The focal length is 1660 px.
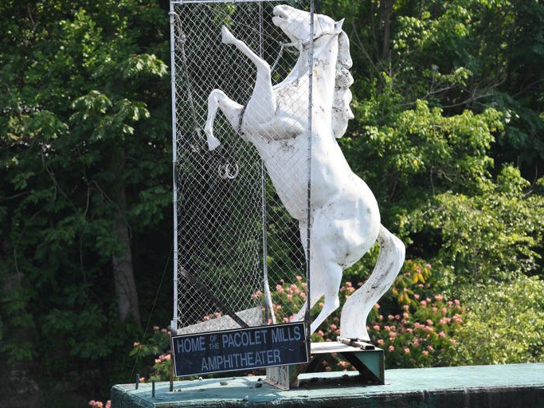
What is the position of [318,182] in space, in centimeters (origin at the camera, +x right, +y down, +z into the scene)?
(33, -16, 1181)

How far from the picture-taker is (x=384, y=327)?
1980 cm

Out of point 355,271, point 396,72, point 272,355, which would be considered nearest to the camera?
point 272,355

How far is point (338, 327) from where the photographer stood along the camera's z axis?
19.3 m

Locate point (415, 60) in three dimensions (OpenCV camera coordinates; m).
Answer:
(2.22, -2.23, 25.69)

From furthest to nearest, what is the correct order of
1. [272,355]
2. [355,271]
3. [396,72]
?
[396,72]
[355,271]
[272,355]

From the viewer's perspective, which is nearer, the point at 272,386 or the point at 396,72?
the point at 272,386

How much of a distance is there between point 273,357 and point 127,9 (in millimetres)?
13759

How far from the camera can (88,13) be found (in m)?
24.5

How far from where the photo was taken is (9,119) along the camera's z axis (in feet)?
73.4

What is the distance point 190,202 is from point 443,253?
3.84 meters

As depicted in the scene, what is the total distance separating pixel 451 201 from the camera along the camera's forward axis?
21.5 metres

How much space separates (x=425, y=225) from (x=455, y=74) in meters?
2.37

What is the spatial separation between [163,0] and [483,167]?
5.45 m

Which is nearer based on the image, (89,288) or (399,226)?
(399,226)

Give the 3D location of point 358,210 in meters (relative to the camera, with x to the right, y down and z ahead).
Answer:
(0.62, 0.05, 11.95)

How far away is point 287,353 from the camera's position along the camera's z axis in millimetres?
10836

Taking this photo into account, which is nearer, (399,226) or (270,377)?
(270,377)

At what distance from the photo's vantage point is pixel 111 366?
25111mm

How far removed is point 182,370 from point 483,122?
12024mm

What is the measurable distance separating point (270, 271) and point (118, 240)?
377cm

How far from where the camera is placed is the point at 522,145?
2543cm

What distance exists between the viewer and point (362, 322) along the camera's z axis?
1231 centimetres
